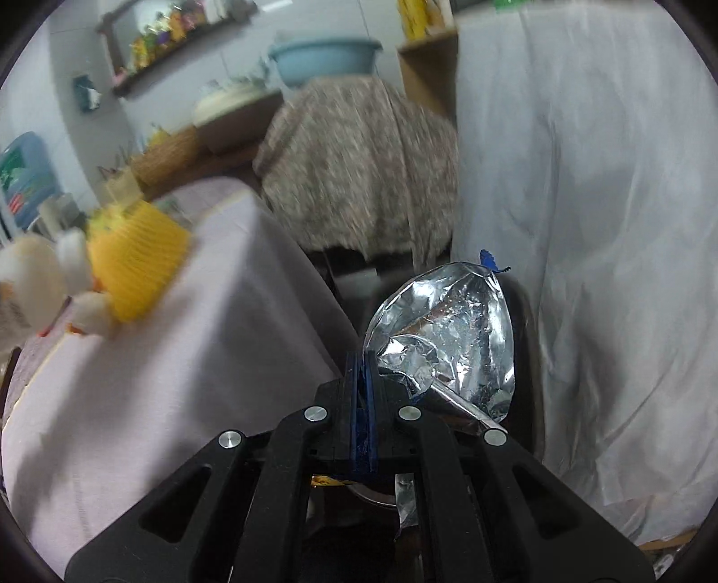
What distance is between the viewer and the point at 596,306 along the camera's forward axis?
18.2 centimetres

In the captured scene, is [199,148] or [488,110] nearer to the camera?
[488,110]

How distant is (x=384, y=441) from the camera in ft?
0.234

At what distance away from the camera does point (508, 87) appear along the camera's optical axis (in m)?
0.275

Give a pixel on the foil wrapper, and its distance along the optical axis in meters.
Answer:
[449, 341], 0.120 meters

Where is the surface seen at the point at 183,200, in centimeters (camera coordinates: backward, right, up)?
(-41.2, -32.3, 16.3)

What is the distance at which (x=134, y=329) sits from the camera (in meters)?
0.182

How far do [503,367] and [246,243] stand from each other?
0.714 feet

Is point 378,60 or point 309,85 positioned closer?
point 309,85

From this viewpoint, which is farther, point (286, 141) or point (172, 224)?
point (286, 141)

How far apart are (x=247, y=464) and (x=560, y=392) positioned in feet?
1.278

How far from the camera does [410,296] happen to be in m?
0.133

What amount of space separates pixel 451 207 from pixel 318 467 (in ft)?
2.778

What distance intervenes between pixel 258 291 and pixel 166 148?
0.806 meters

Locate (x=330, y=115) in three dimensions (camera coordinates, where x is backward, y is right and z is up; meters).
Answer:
(-0.605, -0.076, 0.447)

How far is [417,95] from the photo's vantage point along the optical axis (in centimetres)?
92.4

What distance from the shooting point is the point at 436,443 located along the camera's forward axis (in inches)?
2.54

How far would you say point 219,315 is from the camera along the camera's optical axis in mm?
169
